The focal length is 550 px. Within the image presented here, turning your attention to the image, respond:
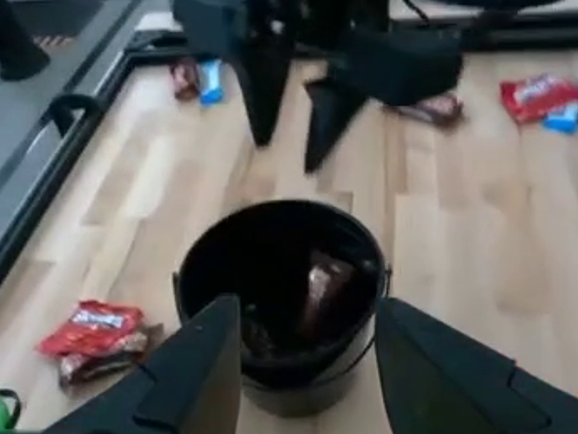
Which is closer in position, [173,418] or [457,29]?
[173,418]

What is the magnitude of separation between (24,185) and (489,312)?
1.999 metres

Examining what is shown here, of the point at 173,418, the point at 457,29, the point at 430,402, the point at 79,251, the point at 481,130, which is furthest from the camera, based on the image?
the point at 457,29

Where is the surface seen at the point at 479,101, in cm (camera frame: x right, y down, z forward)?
(23.4, -14.2, 68.6)

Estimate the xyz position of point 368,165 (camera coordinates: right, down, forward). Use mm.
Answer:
(89, -58, 627)

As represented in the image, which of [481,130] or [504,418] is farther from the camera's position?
[481,130]

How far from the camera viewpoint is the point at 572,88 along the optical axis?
2.157 ft

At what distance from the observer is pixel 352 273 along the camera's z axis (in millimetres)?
435

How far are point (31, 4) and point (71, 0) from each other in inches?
11.04

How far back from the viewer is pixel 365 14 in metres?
0.315

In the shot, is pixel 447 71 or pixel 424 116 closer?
pixel 447 71

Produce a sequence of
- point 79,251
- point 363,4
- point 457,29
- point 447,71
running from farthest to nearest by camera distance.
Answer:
point 457,29
point 79,251
point 363,4
point 447,71

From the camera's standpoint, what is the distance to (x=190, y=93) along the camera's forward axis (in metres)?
0.767

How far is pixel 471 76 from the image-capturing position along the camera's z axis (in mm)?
724

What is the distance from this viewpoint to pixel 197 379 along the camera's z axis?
0.069 metres

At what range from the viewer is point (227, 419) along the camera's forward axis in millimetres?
86

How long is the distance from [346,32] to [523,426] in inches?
10.69

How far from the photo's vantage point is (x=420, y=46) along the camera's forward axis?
0.275 m

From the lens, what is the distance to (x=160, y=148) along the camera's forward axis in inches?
27.39

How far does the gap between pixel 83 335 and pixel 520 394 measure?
476 millimetres

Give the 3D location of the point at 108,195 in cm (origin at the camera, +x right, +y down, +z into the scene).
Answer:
(-21.7, -2.5, 64.3)

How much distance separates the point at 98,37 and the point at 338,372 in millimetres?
2938

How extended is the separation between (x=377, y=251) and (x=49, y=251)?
0.382 m
